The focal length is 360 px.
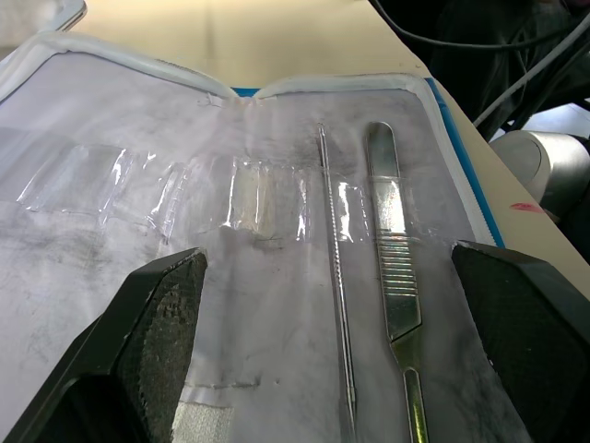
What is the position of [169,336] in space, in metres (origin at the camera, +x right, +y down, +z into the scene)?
(-0.025, 0.023, 0.072)

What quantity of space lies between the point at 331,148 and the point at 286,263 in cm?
5.9

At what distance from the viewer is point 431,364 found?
3.49 inches

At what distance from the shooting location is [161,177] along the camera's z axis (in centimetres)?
14.0

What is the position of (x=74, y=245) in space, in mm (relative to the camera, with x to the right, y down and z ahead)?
(-74, 8, 119)

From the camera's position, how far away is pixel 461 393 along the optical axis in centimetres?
8.4

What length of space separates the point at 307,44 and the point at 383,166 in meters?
0.141

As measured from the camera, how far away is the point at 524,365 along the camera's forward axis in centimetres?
6.9

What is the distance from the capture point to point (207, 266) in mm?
112

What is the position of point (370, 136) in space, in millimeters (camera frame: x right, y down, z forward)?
(31, -35, 151)

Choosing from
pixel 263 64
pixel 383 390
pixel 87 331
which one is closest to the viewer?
pixel 87 331

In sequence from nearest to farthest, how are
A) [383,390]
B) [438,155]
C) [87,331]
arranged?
[87,331] < [383,390] < [438,155]

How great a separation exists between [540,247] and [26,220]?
176 millimetres

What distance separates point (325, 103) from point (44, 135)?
125 millimetres

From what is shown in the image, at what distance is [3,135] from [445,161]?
0.182 meters

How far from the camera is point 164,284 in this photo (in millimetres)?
72

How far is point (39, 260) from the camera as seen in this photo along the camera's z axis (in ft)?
0.379

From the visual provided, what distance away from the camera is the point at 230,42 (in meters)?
0.248

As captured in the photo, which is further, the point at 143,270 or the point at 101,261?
the point at 101,261

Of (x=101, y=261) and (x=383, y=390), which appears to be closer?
(x=383, y=390)

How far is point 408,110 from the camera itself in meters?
0.162

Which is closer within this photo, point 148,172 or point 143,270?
point 143,270

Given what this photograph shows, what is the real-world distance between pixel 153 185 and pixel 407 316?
0.330 ft
